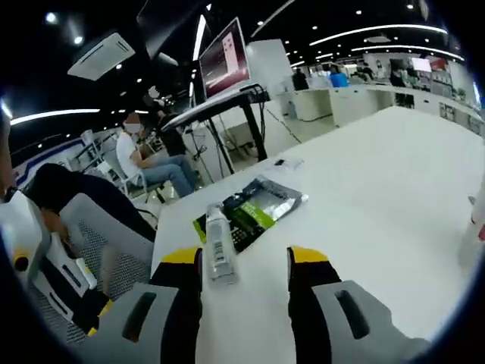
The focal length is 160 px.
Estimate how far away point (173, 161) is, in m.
1.538
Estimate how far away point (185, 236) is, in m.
0.236
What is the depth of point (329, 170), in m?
0.265
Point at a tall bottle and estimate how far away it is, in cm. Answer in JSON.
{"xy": [221, 255], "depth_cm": 14.7}
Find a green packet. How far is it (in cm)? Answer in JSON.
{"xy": [253, 208], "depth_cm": 23.8}
